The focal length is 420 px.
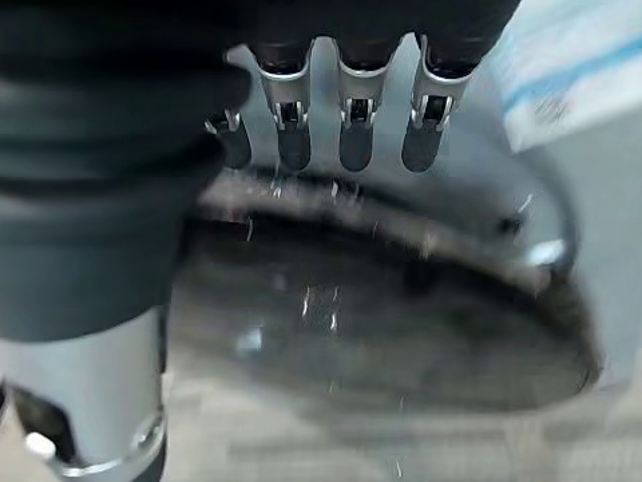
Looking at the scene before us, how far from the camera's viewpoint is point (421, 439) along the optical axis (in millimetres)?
647

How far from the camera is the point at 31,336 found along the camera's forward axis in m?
0.060

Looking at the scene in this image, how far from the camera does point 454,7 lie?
80 millimetres

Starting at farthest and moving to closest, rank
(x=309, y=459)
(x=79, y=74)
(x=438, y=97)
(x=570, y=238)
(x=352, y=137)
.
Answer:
(x=309, y=459), (x=570, y=238), (x=352, y=137), (x=438, y=97), (x=79, y=74)

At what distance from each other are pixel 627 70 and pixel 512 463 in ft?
1.786

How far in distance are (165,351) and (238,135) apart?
5.44 inches

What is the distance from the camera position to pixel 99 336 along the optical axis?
64mm

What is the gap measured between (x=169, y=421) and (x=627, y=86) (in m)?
1.001

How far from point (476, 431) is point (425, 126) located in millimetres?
585

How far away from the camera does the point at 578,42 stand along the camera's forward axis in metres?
0.200

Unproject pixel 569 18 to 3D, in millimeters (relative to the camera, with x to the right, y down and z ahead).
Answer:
(109, -98, 192)

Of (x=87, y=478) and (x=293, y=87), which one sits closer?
(x=87, y=478)

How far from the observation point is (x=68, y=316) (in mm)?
60

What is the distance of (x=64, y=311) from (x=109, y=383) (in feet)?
0.056

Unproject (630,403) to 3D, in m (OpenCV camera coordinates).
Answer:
(0.404, 0.212, 0.545)

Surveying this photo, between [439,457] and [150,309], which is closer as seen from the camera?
[150,309]

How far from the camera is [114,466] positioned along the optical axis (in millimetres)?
80

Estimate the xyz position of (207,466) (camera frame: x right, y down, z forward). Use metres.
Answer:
(-0.223, 0.443, 0.816)

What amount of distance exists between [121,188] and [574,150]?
0.257 m

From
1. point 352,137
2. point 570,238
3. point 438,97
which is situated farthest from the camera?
point 570,238

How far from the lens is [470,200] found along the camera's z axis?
0.923 feet

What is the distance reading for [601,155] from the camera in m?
0.246

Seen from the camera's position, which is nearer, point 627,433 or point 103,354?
point 103,354
